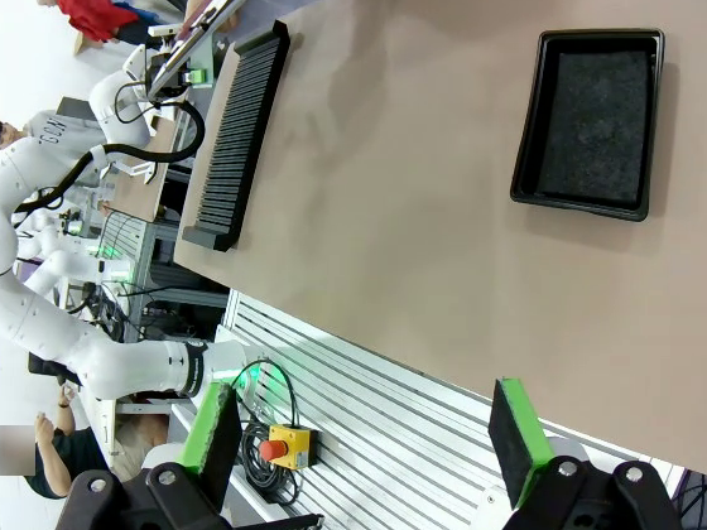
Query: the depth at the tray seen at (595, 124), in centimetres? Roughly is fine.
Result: 38 centimetres.
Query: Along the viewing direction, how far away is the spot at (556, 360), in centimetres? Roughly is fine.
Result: 39 centimetres.
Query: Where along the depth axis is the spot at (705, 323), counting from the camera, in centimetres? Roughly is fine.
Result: 29 centimetres.
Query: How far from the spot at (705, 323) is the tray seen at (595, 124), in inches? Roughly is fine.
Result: 8 inches.
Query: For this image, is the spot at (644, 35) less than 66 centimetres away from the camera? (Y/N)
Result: Y.
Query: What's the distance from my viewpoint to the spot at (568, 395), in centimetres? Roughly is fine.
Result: 37 centimetres.
